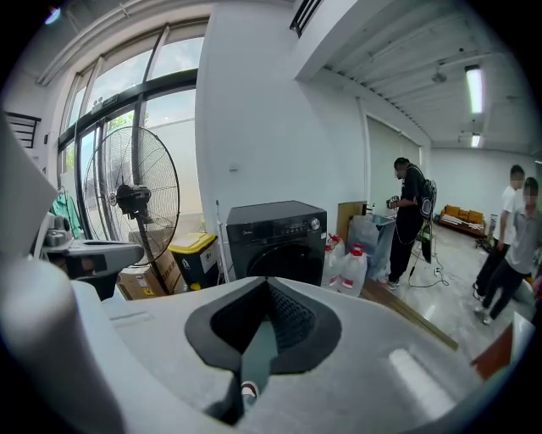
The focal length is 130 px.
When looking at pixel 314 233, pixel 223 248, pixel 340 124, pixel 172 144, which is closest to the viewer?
pixel 314 233

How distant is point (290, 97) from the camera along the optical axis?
3.804ft

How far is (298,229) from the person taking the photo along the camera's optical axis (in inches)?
27.10

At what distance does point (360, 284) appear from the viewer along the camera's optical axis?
3.100ft

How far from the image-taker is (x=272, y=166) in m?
1.312

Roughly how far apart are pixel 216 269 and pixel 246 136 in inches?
56.96

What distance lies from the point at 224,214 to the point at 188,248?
0.504 meters

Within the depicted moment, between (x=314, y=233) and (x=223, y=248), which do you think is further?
(x=223, y=248)

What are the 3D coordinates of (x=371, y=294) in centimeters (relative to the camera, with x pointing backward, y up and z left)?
(-101.9, -87.1, -110.8)

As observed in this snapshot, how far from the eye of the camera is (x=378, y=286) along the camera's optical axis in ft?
3.703

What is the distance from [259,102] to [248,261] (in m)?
1.516

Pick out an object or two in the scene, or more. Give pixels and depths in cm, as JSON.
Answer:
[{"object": "washing machine", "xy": [276, 233], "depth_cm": 66.4}]

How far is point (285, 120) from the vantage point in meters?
1.223

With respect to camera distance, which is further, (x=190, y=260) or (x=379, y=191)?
(x=379, y=191)

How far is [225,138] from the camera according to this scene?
3.716 ft

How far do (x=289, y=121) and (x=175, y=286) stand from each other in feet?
7.241

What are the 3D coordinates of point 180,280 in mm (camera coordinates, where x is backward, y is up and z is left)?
(-1199, -761, 1014)

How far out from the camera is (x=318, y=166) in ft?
4.730
